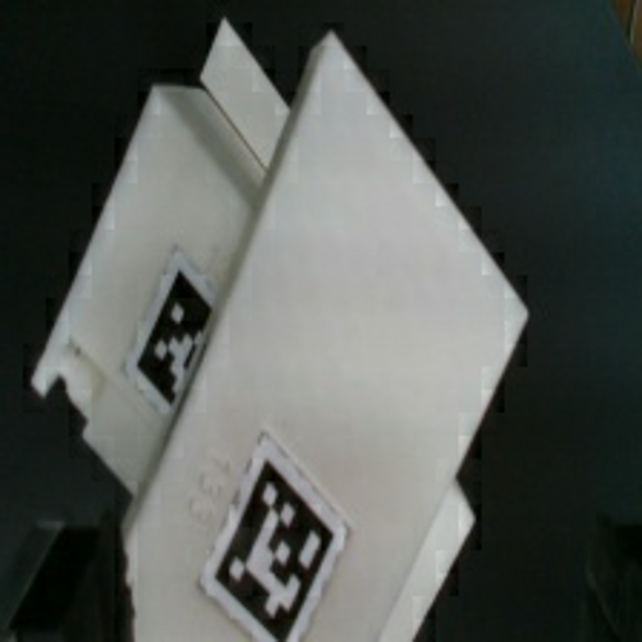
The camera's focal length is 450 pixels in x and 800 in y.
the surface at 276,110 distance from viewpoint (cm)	22.1
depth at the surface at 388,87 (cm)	25.2
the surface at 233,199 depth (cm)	12.2
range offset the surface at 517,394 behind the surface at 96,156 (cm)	4.5
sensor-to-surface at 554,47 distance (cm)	26.2
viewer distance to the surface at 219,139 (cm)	16.0
